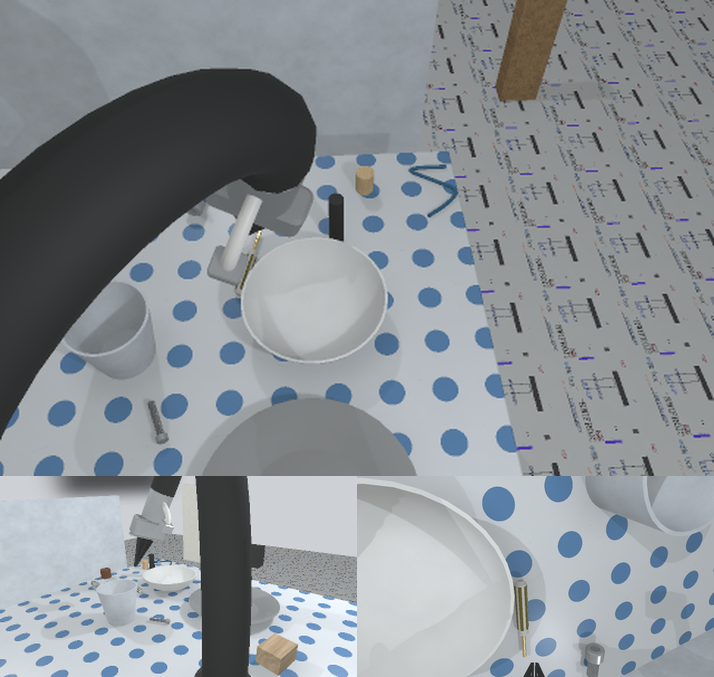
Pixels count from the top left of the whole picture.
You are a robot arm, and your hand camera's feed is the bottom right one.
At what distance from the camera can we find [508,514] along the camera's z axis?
180 millimetres

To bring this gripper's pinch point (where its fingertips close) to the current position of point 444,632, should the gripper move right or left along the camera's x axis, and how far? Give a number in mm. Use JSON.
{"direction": "left", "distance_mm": 89}

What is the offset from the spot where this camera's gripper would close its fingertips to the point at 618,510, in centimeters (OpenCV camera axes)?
(6.9, -12.5, 0.5)

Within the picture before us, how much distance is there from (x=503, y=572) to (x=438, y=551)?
6.1 cm

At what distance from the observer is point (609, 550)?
22.9 cm

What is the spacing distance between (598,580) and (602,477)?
119mm

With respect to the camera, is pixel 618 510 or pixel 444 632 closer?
pixel 618 510

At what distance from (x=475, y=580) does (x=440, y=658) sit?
8.2 centimetres

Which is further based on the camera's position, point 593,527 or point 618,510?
point 593,527

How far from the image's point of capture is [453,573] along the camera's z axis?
0.589ft

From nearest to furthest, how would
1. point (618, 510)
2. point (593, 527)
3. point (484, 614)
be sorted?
point (618, 510) < point (484, 614) < point (593, 527)

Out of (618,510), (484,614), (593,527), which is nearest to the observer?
(618,510)

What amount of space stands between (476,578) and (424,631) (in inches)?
2.91

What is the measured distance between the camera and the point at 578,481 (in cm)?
18.9

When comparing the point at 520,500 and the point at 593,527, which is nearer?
the point at 520,500

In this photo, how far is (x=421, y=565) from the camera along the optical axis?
0.555 feet

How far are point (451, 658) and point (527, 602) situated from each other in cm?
9.2

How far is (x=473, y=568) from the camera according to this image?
17.7cm

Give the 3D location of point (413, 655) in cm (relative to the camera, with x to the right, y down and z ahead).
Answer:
(-11.3, 7.3, 18.3)

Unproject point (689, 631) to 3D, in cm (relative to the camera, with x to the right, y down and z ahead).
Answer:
(26.8, 9.5, 34.1)

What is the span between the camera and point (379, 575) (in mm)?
162

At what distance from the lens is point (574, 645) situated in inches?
10.46

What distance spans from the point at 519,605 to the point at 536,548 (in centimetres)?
6.2

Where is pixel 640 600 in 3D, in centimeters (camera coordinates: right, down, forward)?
(14.8, 3.4, 27.6)

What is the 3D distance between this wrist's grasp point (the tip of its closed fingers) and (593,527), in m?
0.15

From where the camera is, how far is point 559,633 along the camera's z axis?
0.25m
